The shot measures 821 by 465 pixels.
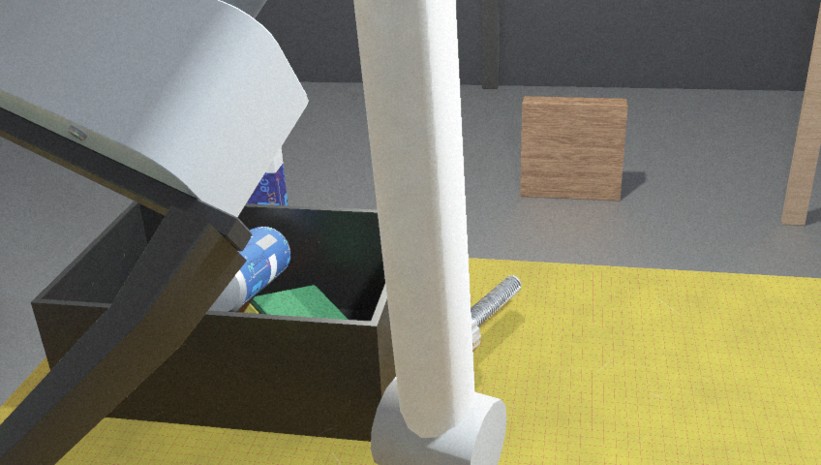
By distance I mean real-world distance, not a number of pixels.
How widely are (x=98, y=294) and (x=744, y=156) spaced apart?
3.04 metres

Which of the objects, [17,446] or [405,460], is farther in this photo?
[405,460]

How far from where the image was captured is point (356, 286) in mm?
908

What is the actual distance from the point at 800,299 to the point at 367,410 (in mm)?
486

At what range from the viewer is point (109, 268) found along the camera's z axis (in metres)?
0.85

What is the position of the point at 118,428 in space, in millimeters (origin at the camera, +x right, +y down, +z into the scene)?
(-259, 174, 774)

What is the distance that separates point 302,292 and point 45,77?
639 millimetres

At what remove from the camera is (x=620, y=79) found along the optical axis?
13.567 ft

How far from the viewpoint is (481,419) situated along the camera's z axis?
22.56 inches

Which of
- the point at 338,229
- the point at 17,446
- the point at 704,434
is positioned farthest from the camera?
the point at 338,229

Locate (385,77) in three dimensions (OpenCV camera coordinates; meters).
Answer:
(-0.013, -0.079, 0.444)

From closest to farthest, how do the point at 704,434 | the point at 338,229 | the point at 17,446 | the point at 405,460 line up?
the point at 17,446 < the point at 405,460 < the point at 704,434 < the point at 338,229

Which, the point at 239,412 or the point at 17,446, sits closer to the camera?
the point at 17,446

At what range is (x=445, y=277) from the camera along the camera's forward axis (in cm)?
51.0

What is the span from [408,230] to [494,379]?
0.36 metres

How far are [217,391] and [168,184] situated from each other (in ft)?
1.81

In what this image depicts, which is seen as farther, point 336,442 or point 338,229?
point 338,229

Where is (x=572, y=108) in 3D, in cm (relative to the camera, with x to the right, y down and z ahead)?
(55.1, -42.3, 296.5)

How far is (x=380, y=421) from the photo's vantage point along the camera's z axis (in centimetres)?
59.4

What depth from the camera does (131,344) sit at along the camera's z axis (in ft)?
0.69

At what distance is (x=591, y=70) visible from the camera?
413.7 cm

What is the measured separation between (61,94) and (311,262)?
685mm

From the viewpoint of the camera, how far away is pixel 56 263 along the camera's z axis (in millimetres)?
2855
